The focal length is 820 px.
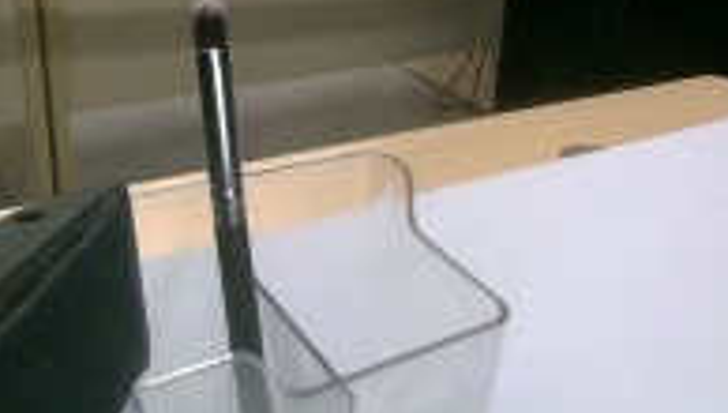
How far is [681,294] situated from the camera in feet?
1.16

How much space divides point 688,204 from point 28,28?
124.0cm

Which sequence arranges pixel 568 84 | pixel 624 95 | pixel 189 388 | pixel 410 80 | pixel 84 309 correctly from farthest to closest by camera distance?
pixel 410 80
pixel 568 84
pixel 624 95
pixel 189 388
pixel 84 309

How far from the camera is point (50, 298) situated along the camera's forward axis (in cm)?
7.3

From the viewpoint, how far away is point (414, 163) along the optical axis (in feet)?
1.63

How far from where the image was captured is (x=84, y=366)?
0.08 metres

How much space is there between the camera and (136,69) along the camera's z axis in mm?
1545

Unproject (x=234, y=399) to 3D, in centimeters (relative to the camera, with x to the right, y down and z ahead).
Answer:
(-2.2, 3.4, 14.8)

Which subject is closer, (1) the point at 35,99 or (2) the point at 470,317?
(2) the point at 470,317

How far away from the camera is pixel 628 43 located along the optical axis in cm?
159.2

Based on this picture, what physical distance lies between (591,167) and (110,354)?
405 millimetres

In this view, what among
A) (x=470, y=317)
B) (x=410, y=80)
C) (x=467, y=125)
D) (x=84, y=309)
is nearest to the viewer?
(x=84, y=309)

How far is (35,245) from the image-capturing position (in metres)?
0.07

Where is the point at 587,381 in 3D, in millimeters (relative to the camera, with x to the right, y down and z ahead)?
(83, 65, 298)

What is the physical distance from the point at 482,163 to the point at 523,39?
106.6 centimetres

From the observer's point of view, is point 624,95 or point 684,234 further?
point 624,95

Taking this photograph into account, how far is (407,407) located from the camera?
6.95 inches

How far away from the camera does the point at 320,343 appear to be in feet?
0.77

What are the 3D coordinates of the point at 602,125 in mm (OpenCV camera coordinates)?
(173, -58, 572)

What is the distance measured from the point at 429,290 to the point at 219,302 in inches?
2.09

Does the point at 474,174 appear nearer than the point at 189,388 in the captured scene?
No

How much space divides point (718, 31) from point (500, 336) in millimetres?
1478

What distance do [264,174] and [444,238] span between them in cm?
18.3
